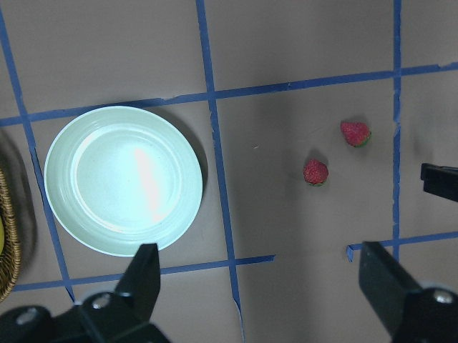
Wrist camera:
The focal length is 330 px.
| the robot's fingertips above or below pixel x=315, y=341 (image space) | Above |
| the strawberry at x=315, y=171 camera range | 42.5 cm |
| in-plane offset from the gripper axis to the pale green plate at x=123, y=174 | Left 16.4 cm, down 2.5 cm |
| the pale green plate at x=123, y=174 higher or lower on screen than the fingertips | Higher |
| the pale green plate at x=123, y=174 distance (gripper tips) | 32.3 cm |
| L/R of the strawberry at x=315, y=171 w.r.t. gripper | Right |
